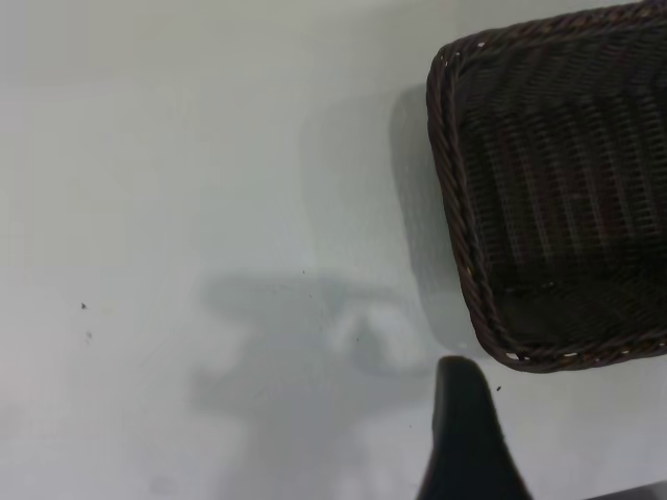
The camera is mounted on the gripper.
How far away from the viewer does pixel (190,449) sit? 17.4 inches
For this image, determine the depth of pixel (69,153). 17.8 inches
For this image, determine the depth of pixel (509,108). 17.9 inches
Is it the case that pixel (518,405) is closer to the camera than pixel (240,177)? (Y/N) Y
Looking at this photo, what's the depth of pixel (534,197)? 17.9 inches
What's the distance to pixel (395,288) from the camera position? 18.0 inches
